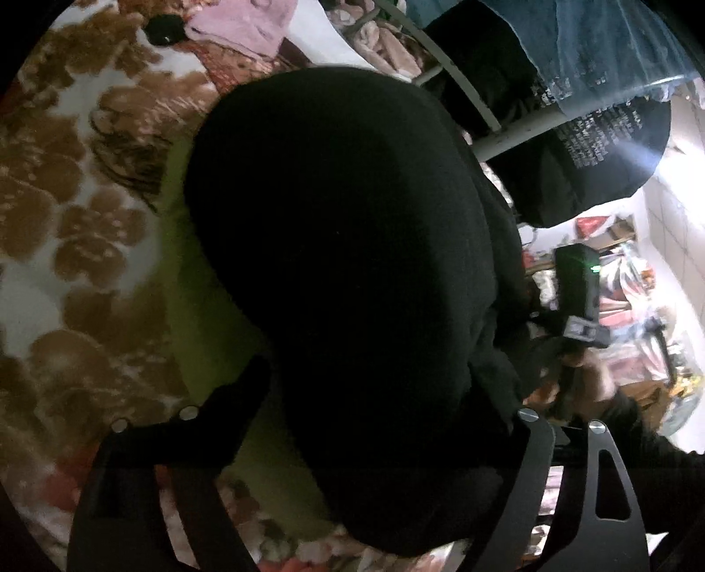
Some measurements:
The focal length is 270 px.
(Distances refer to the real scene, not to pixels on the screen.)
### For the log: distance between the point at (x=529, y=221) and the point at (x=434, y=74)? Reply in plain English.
0.479 m or so.

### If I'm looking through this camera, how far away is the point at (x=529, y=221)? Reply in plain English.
Roughly 0.647 m.

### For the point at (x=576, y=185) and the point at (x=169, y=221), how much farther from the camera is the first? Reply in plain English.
About 0.310 m further away.

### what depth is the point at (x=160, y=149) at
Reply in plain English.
It's roughly 0.179 m from the lens.

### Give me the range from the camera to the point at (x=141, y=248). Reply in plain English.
I'd say 0.153 m.

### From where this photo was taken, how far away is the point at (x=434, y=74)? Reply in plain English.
It's about 0.432 m away.

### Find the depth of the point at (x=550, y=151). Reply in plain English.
Close to 0.471 m.

